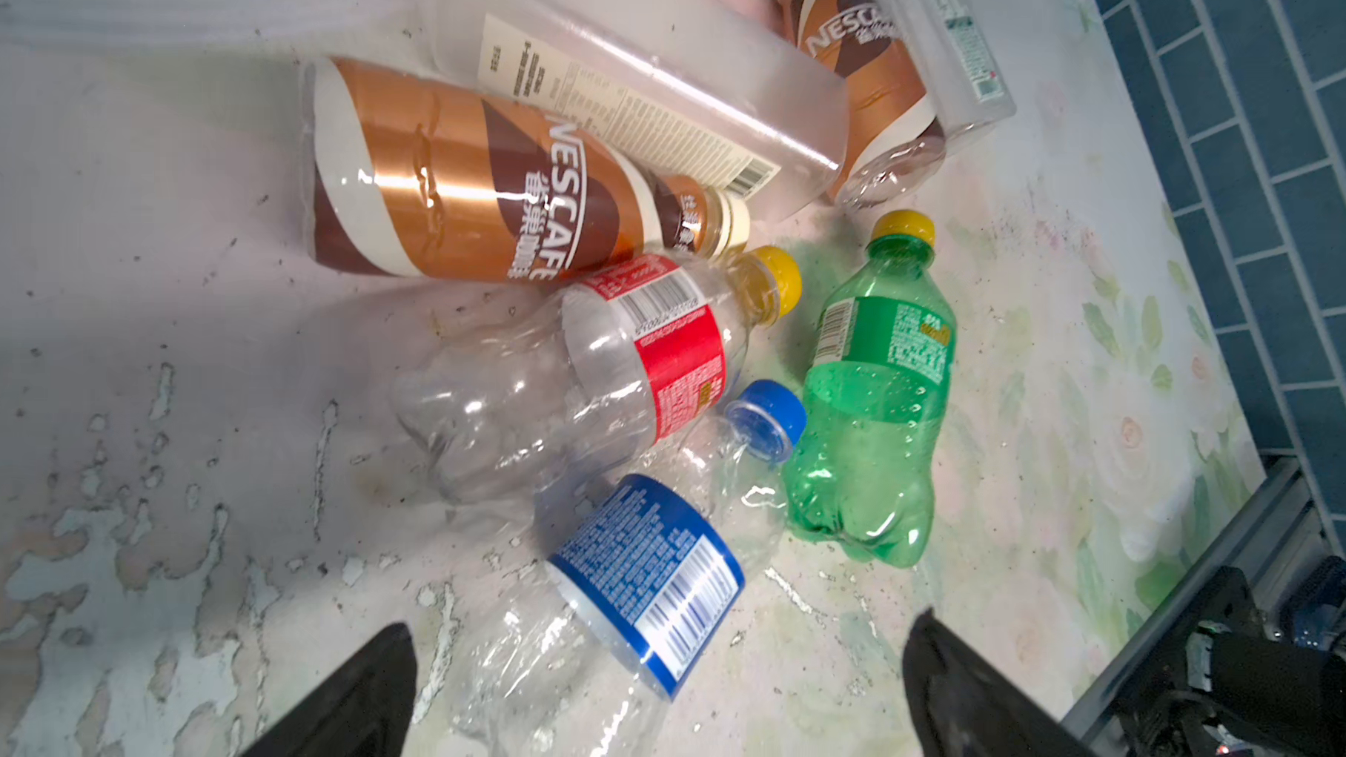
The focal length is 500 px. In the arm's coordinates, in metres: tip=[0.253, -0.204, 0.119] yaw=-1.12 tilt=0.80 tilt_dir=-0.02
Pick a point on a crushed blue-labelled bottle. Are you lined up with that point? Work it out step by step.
Crushed blue-labelled bottle: at (648, 577)
Spot straight below the gripper: (555, 578)
Offset right in the image ≈ 0.025 m
Offset up in the image ≈ 0.000 m
Image right, in the arm's axes = (cos(yaw), sin(yaw)) = (cos(-1.12), sin(-1.12)) = (0.436, -0.900)
Image up, in the arm's axes = (-sin(yaw), cos(yaw)) = (0.900, 0.436)
Move = offset right × image right + offset up × image up = 0.025 × (0.436, -0.900) + 0.000 × (0.900, 0.436) = (0.011, -0.023) m
Goal = tip + move = (0.253, -0.204) + (0.011, -0.023) = (0.264, -0.227) m
Distance to move = √(0.011² + (-0.023)²) = 0.025 m
Lined up (within 0.02 m)? 0.025 ≥ 0.02, so no
